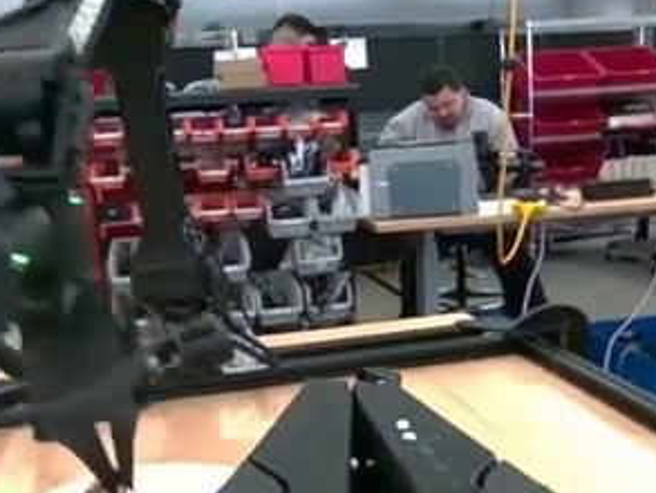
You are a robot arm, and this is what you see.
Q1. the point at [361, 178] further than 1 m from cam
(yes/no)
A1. yes

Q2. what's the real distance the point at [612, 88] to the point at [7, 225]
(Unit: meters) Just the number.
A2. 3.51

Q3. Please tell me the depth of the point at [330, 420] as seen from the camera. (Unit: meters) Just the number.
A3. 0.09

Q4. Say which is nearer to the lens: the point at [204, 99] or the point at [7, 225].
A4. point at [7, 225]

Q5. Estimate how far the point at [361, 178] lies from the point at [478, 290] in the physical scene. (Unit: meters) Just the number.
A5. 0.77

